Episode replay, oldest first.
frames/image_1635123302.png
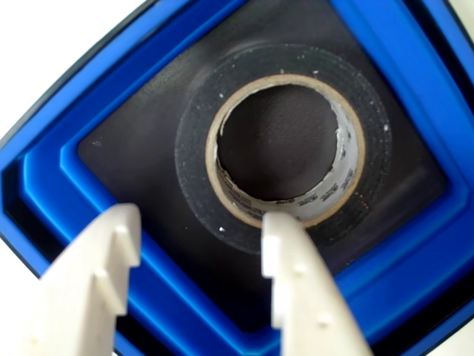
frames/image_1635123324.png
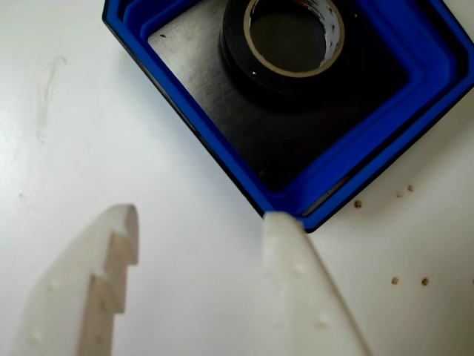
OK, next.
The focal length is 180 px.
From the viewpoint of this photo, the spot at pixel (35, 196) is five inches away.
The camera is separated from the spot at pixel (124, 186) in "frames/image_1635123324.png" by five inches.
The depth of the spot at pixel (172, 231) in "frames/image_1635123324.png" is five inches.
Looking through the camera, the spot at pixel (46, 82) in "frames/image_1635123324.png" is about five inches away.
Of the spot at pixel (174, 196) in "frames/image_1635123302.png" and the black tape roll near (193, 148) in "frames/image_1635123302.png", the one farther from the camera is the spot at pixel (174, 196) in "frames/image_1635123302.png".
